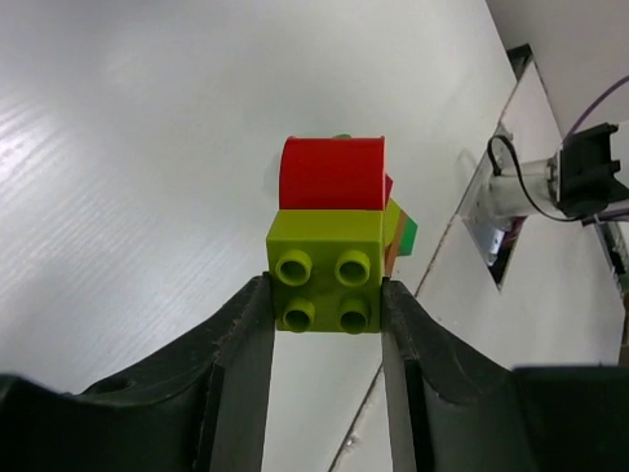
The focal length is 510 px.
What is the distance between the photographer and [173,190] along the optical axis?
0.320m

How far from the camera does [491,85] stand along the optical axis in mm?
689

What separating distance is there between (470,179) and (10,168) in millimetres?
491

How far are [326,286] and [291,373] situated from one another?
0.245 metres

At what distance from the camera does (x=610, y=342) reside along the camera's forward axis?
0.958 meters

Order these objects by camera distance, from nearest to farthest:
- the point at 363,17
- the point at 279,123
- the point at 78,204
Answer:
the point at 78,204 < the point at 279,123 < the point at 363,17

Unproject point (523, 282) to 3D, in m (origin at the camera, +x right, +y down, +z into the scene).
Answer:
(0.290, 0.064, 0.681)

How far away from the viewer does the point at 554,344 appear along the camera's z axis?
739mm

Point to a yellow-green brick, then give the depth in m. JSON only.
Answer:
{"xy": [327, 289], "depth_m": 0.143}

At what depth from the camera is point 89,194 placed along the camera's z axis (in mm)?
284

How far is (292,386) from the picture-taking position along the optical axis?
0.371 meters

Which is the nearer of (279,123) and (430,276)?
(279,123)

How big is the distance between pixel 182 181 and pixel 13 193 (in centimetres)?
9.5

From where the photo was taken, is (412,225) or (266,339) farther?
(412,225)

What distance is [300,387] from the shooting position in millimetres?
376

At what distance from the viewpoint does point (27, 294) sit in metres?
0.257

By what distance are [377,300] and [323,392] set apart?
27.0 centimetres

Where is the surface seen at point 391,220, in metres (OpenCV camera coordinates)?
(0.067, -0.013, 0.430)
